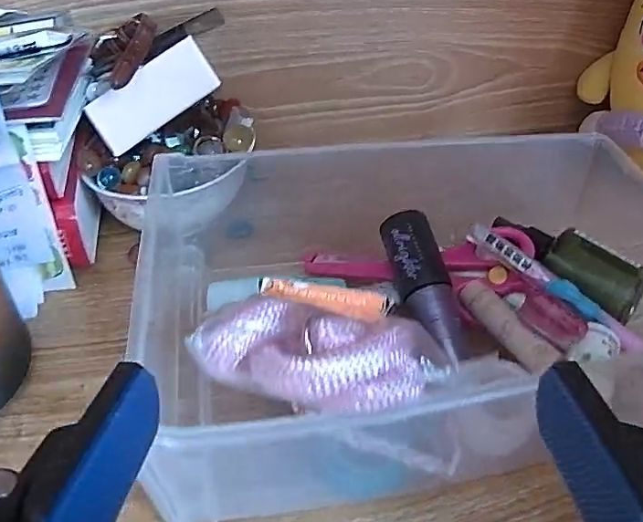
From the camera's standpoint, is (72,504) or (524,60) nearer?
(72,504)

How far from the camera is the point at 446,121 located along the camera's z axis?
16.82 inches

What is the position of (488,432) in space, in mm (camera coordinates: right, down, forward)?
(58, 61, 187)

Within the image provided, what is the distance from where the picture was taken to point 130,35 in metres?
0.290

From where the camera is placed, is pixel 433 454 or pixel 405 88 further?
pixel 405 88

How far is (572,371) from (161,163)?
8.53 inches

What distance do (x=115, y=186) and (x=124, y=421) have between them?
22.8cm

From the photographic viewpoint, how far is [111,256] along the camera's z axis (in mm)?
330

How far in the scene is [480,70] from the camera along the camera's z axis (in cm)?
40.5

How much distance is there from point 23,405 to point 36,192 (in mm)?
109

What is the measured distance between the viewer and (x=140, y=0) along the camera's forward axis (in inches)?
12.43

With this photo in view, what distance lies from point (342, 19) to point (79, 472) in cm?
34.5

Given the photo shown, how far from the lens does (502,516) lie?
0.677 feet

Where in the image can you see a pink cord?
(322,358)

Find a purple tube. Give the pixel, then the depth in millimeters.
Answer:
(423, 276), 261 millimeters

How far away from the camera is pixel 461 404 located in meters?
0.166

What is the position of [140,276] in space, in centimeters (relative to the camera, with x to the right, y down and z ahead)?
(-6.8, 0.6, 20.4)

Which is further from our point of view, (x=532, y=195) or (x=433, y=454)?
(x=532, y=195)

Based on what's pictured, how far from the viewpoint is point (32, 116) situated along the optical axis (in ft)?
0.766

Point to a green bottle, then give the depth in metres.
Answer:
[601, 266], 0.257 metres
